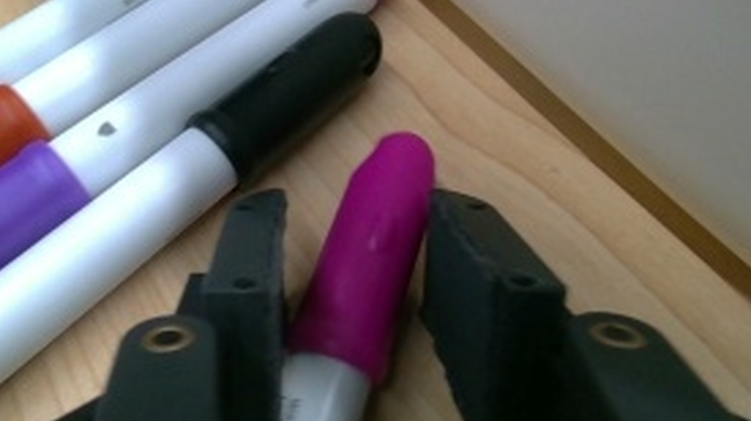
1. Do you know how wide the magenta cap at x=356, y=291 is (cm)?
around 1.4 centimeters
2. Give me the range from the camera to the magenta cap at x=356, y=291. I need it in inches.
around 3.3 inches
